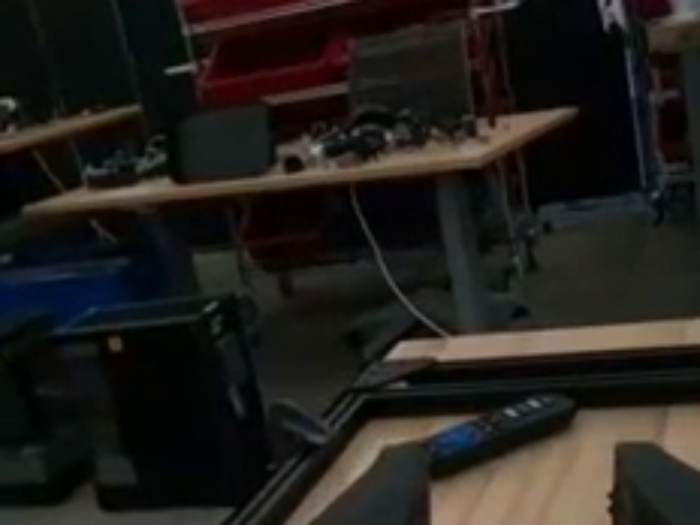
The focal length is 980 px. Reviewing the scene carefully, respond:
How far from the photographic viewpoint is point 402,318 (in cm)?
355.2

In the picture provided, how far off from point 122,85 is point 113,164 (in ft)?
4.459

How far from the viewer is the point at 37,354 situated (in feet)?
9.362

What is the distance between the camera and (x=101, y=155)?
3.907 metres

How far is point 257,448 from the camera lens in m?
2.647

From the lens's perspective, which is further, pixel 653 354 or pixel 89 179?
pixel 89 179

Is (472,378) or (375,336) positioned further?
(375,336)

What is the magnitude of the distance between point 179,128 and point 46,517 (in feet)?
4.154

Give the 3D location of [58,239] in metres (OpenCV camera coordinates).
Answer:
(-1.081, -0.079, 3.746)

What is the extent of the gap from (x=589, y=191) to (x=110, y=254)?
6.082ft

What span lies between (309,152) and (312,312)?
1.164 m

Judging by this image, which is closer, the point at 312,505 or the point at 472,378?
the point at 312,505

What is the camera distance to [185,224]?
11.888 ft

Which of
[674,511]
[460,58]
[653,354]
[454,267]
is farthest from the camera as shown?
[460,58]

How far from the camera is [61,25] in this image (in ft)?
16.370

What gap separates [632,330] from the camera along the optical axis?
2.786 ft

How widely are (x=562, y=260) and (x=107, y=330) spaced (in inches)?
76.66

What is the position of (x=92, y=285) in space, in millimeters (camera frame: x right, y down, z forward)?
(-826, 78, 3216)

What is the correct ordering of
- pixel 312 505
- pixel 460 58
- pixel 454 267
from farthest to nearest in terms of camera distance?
pixel 460 58 > pixel 454 267 > pixel 312 505

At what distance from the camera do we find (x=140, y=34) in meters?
4.841

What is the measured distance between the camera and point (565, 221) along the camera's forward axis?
401.7 centimetres

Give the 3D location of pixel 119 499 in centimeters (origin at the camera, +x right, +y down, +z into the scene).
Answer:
(-64.1, 66.5, 274.3)

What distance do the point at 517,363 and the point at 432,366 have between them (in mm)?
78
